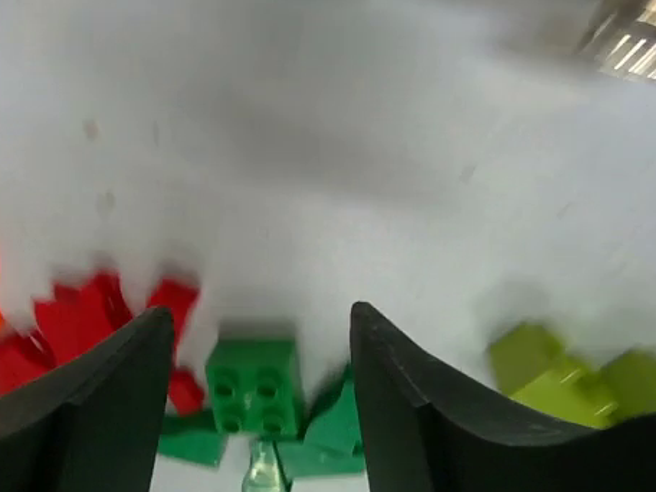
How far away does the spot at <35, 121> sit from the point where this was shot? Measure in cm. A rough figure will do. Digits only. -> 19
Depth to the spot at <310, 436>, please. Measure in cm. A rough figure will do. Digits only. -> 22
Give me the range from the camera to the spot at <345, 397>. Measure in cm. A rough figure will do. Digits only. -> 21
The spot at <134, 299> or the spot at <639, 242>: which one is farther away from the camera? -> spot at <134, 299>
Report the depth value at the spot at <28, 233>. Measure in cm. A rough figure will do. Digits only. -> 21
How much distance lies between the spot at <639, 242> and the spot at <28, 233>, point to point? Measure in cm. A rough figure will do. Digits only. -> 22
Estimate depth: the spot at <164, 345>. Measure in cm. A rough figure will do. Digits only. -> 13
What's the distance between the spot at <35, 121> and the spot at <345, 397>? Measure in cm. A rough figure will do. Digits only. -> 15
